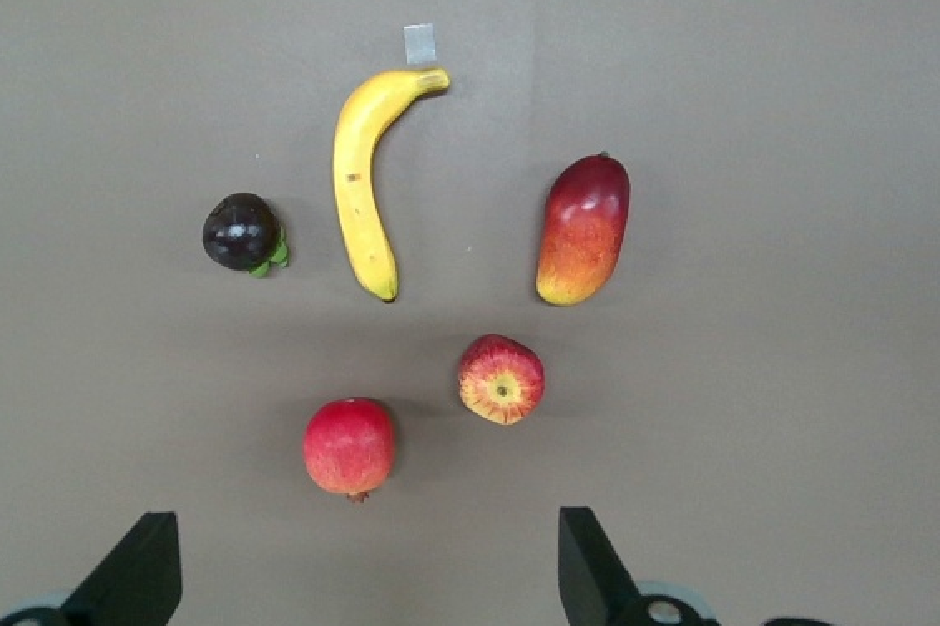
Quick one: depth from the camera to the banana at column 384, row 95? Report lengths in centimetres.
49.5

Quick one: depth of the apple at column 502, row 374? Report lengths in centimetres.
50.8

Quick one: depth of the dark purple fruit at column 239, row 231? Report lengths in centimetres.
50.0

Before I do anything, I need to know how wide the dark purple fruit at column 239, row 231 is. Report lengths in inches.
2.4

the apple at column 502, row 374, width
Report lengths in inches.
2.8

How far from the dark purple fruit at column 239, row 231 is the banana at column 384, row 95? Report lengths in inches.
6.0

